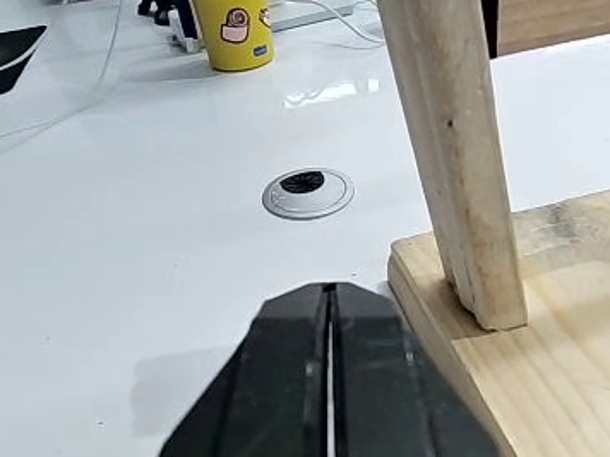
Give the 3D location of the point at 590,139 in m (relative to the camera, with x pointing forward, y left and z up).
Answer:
(0.336, -0.185, 0.057)

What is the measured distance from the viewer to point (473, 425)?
61mm

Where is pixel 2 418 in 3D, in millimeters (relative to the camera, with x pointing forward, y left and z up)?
(214, 124, -79)

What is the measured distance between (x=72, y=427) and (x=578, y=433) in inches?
7.25

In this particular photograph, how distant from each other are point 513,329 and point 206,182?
230 mm

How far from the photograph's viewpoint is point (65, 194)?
1.194 feet

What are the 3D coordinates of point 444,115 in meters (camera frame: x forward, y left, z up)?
(0.149, -0.040, 0.032)

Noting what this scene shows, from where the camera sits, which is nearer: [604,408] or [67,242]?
[604,408]

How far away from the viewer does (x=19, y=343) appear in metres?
0.249

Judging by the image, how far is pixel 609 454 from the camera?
14.4cm

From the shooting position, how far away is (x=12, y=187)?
381 mm

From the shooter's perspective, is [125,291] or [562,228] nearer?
[562,228]

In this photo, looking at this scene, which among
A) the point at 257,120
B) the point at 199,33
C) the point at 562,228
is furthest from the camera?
the point at 199,33

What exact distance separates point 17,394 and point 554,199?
284 mm

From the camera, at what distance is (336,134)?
0.390 metres

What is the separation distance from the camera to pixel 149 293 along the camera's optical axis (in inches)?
10.51

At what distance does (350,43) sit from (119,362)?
438 millimetres

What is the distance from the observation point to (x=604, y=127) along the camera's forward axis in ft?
1.137

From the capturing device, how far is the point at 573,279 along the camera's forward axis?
0.204 m

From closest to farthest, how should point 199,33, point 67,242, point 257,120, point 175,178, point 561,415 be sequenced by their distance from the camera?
point 561,415, point 67,242, point 175,178, point 257,120, point 199,33

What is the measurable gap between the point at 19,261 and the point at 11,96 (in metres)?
0.315

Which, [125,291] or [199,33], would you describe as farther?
[199,33]

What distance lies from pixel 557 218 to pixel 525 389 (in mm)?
103
